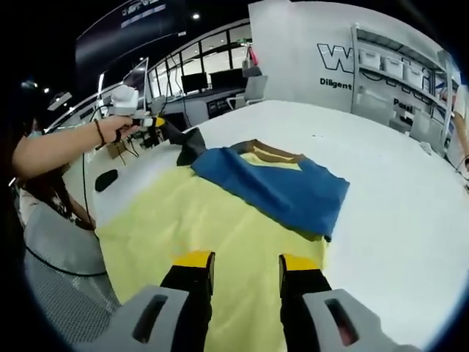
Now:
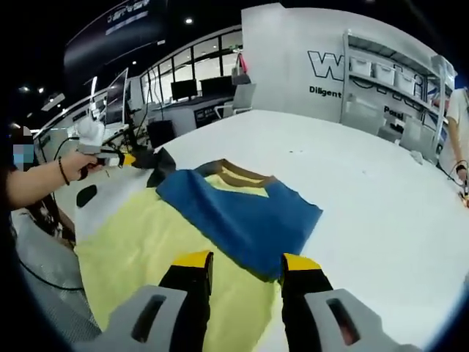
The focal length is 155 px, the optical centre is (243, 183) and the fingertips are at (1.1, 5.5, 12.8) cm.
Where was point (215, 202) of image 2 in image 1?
[255, 174]
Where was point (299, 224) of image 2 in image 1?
[332, 194]
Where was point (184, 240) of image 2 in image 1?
[227, 209]
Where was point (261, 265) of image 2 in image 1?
[307, 226]
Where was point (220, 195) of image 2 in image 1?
[257, 169]
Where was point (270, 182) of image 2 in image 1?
[301, 159]
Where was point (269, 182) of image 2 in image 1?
[300, 160]
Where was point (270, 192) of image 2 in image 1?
[302, 167]
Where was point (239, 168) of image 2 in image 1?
[270, 147]
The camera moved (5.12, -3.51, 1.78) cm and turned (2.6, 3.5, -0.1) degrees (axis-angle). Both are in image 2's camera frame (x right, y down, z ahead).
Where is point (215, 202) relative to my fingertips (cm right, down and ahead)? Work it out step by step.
In image 1: (255, 174)
Lens distortion: small
With the camera's turn undone = (255, 174) rotated by (-2.6, -3.5, 0.1) degrees = (246, 181)
Shift in x = 246 - 215 = 31 px
Pixels from centre = 246 - 243 = 3 px
Depth = (focal length * move right - pixels from centre * move ahead) / shift = (155 * 5.12 - 3 * 1.78) / 31 = (793.6 - 5.34) / 31 = 788.26 / 31 = 25.4 cm
Right of the camera = (x - centre x) * depth / focal length = (215 - 243) * 25.4 / 155 = -4.6 cm
Down from the camera = (y - centre y) * depth / focal length = (202 - 183) * 25.4 / 155 = 3.1 cm
Offset = (right, down, depth) - fingertips = (-4.6, 3.1, 25.4) - (1.1, 5.5, 12.8) = (-5.7, -2.4, 12.6) cm
Is that point where the fingertips would close? no
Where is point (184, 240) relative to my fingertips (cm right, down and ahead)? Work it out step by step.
In image 1: (227, 209)
Lens distortion: too large to triangulate
Depth by eye ~ 21.0 cm
Right of the camera ~ -8.9 cm
Down from the camera ~ 8.4 cm
Offset = (right, down, depth) - fingertips = (-8.9, 8.4, 21.0) - (1.1, 5.5, 12.8) = (-10.0, 2.9, 8.2) cm
Is that point where the fingertips would close? no
